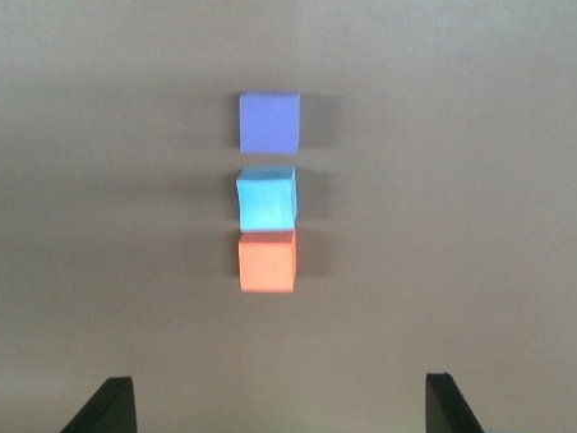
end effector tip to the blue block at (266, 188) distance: 40.5 cm
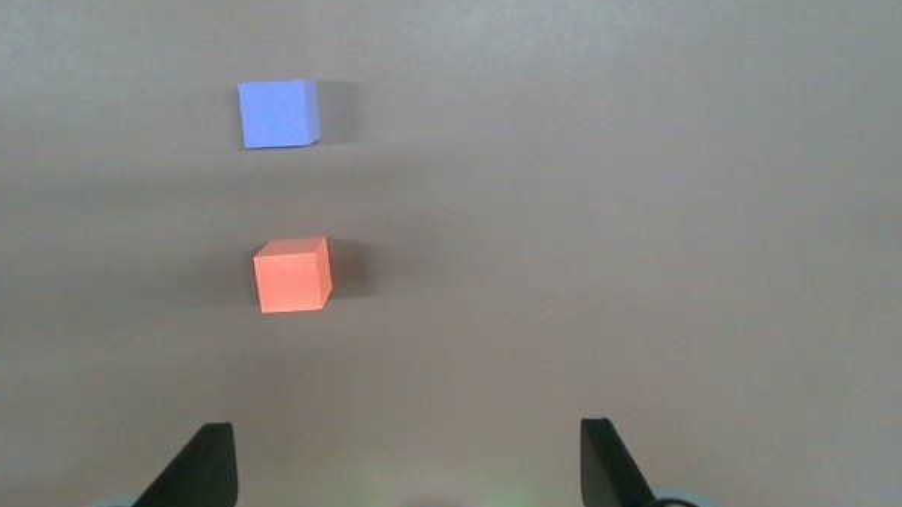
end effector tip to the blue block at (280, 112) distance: 44.3 cm
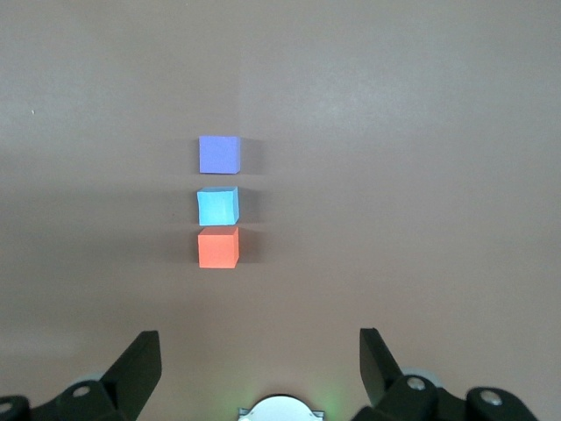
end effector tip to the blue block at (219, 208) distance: 44.0 cm
